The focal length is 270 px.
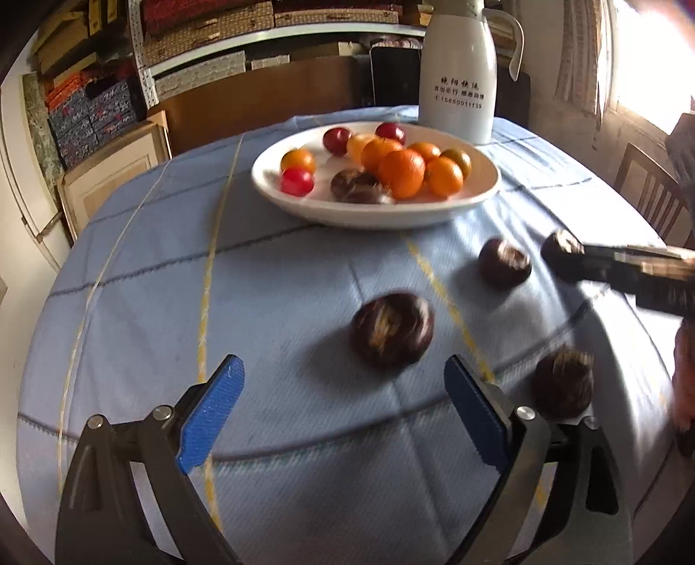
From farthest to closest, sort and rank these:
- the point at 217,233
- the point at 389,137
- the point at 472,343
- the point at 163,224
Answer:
the point at 389,137
the point at 163,224
the point at 217,233
the point at 472,343

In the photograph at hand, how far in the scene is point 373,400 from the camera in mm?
124

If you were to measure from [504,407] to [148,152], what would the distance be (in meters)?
1.210

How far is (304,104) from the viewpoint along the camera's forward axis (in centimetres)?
89.3

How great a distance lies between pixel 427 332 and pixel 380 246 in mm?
90

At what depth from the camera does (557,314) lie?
0.475 ft

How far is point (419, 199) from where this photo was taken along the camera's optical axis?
227mm

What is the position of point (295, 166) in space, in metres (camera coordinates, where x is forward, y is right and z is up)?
(0.239, -0.047, 0.116)

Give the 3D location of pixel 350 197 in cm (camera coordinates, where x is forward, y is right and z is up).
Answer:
(18.5, 0.5, 6.3)

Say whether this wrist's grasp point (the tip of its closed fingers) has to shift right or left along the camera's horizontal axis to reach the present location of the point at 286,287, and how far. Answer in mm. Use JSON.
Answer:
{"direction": "left", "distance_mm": 38}

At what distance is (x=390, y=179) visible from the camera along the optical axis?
0.676 ft

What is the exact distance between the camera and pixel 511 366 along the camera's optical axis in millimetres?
127

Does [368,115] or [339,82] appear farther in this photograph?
[339,82]

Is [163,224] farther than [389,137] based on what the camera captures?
No

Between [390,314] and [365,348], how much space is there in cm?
2.2

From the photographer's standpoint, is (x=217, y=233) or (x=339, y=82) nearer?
(x=217, y=233)

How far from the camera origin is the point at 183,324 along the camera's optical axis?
0.529 feet

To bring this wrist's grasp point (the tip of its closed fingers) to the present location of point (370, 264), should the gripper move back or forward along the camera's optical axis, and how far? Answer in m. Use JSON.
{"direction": "forward", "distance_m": 0.055}

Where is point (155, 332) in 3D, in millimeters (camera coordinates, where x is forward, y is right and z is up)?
(157, -136, -33)

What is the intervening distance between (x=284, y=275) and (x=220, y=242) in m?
0.081

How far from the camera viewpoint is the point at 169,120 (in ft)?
2.432

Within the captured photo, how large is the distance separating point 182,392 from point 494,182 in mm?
289

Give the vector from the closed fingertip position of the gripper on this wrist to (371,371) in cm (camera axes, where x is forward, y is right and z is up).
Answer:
(0.4, 1.5, -1.0)

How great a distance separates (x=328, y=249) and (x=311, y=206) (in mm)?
37

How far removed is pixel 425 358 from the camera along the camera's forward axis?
0.450 ft

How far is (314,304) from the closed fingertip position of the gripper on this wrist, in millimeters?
46

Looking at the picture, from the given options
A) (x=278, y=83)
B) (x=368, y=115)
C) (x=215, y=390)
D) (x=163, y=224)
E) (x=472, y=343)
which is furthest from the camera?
(x=278, y=83)
